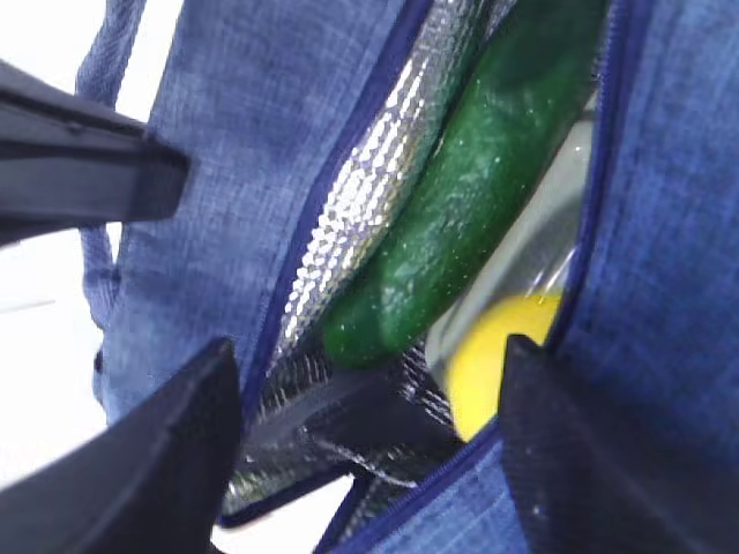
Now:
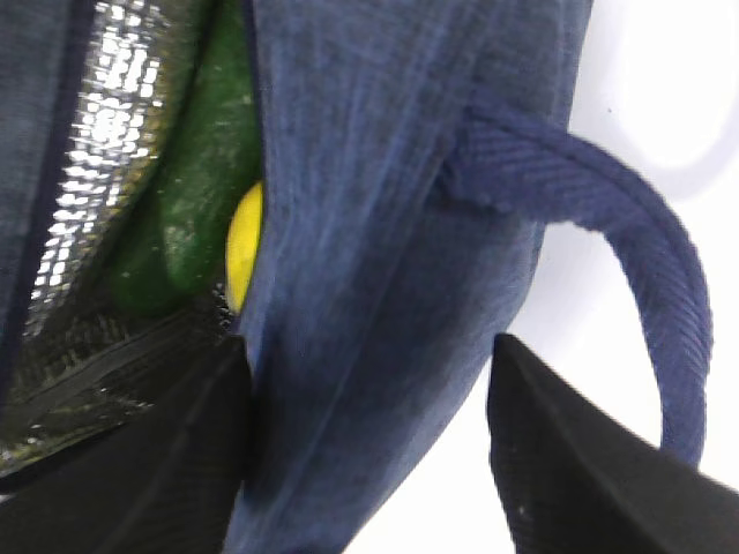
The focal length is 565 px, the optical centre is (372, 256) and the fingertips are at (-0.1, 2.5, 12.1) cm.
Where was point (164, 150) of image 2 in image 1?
[396, 218]
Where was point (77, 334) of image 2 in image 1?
[288, 374]
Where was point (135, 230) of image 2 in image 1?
[356, 289]
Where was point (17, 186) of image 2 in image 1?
[271, 247]
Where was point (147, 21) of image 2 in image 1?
[404, 101]
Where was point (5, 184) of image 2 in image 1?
[262, 244]
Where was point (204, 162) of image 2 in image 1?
[433, 231]
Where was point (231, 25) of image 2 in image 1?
[479, 103]
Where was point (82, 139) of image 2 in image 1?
[328, 205]
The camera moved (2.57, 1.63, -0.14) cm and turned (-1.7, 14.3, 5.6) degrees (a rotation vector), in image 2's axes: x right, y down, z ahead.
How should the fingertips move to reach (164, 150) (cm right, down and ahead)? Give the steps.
Match in image 1: (396, 218)
Lens distortion: small
Without the rotation = (396, 218) rotated by (1.7, -14.3, -5.6) degrees = (249, 205)
Disparity in x = 249 − 164 = 85 px
Pixels from centre = 249 − 372 = -123 px
Depth = (focal length × move right − pixels from centre × move ahead) ÷ disparity = (565 × 2.57 − (-123) × (-0.14)) ÷ 85 = (1452.05 − 17.22) ÷ 85 = 1434.83 ÷ 85 = 16.9 cm
Right of the camera = (x − centre x) × depth ÷ focal length = (164 − 372) × 16.9 ÷ 565 = -6.2 cm
Down from the camera = (y − centre y) × depth ÷ focal length = (150 − 256) × 16.9 ÷ 565 = -3.2 cm
From the fingertips = (right, down, depth) − fingertips = (-6.2, -3.2, 16.9) − (-0.1, 2.5, 12.1) = (-6.1, -5.7, 4.8) cm
Would the fingertips close on that exact spot? no
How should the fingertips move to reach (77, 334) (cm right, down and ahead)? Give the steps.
Match in image 1: (288, 374)
Lens distortion: small
Without the rotation = (288, 374) rotated by (1.7, -14.3, -5.6) degrees = (149, 379)
Disparity in x = 149 − 77 = 72 px
Pixels from centre = 149 − 372 = -223 px
Depth = (focal length × move right − pixels from centre × move ahead) ÷ disparity = (565 × 2.57 − (-223) × (-0.14)) ÷ 72 = (1452.05 − 31.22) ÷ 72 = 1420.83 ÷ 72 = 19.7 cm
Right of the camera ≈ -10.1 cm
Down from the camera ≈ 2.7 cm
From the fingertips = (right, down, depth) − fingertips = (-10.1, 2.7, 19.7) − (-0.1, 2.5, 12.1) = (-10.0, 0.2, 7.6) cm
Would the fingertips close on that exact spot? no
